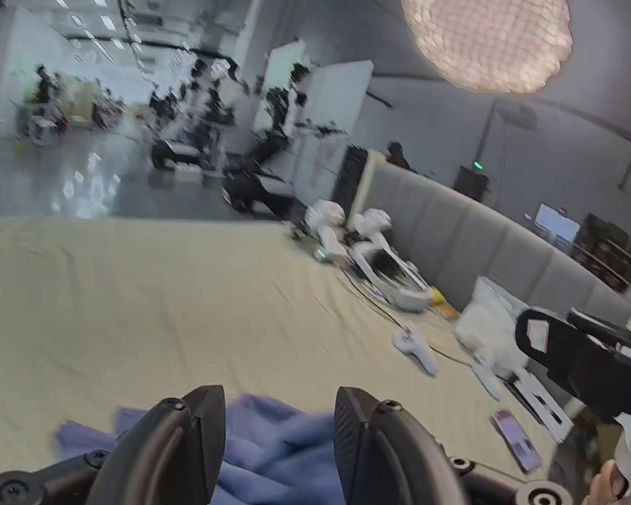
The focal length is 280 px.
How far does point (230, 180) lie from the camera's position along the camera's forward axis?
8.550 ft

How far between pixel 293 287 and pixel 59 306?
538mm

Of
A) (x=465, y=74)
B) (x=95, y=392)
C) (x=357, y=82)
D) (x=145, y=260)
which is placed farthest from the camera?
(x=357, y=82)

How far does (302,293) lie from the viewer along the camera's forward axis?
0.704 metres

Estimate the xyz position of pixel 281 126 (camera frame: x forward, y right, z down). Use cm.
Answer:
(253.3, -30.1, -120.7)

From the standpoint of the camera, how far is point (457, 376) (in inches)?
23.11

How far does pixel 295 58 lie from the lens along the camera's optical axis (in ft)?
10.450

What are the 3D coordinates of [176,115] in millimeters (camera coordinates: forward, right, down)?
(3268, -1829, -1901)

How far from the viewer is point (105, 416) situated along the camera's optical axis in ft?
0.826

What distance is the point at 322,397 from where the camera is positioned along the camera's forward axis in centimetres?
42.5

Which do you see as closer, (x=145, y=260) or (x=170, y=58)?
(x=145, y=260)

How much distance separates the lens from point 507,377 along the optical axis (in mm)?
632

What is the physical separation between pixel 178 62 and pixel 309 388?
279.96 inches

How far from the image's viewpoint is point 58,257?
475 millimetres

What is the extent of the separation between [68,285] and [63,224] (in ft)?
1.113

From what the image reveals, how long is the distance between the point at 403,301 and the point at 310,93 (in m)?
3.374

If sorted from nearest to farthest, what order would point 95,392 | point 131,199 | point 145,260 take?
1. point 95,392
2. point 145,260
3. point 131,199

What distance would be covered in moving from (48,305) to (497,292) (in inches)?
44.30

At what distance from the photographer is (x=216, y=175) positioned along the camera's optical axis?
143.20 inches

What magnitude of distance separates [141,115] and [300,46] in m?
4.165

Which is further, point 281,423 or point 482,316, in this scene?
point 482,316

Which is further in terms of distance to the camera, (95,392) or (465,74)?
(465,74)

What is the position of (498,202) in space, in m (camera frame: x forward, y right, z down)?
(4.714, 3.514, -0.983)
